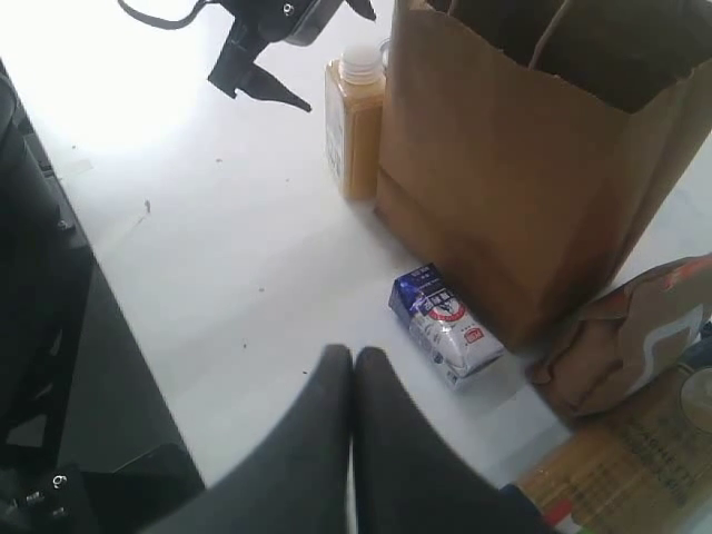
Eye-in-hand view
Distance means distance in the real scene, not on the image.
point (158, 263)–point (138, 314) distance - 2.4 inches
sensor-to-point (350, 179) distance - 23.3 inches
closer: point (171, 195) or point (138, 314) - point (138, 314)
